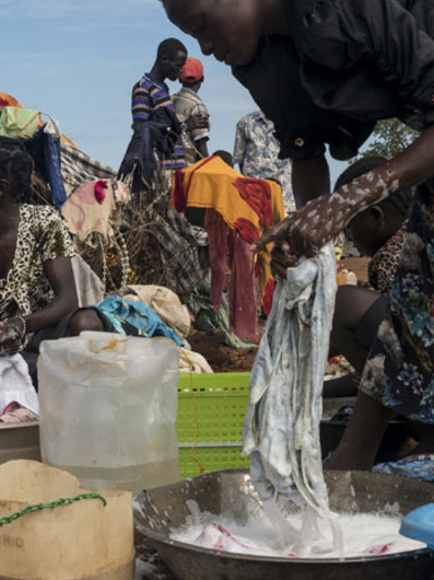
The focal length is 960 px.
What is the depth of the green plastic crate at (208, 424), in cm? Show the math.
Opposite edges: (212, 373), (212, 471)
Physical span ≈ 32.7 cm
Span in the image = 471 - 373 = 98 px
Depth = focal length × physical span / span in the image = 960 × 32.7 / 98 = 320.3 cm
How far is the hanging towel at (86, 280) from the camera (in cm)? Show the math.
Opposite edges: (77, 254), (86, 306)
Physical span ≈ 23.4 cm
Span in the image = √((86 - 77)² + (306 - 254)²) = 53 px
Depth = focal length × physical span / span in the image = 960 × 23.4 / 53 = 423.8 cm
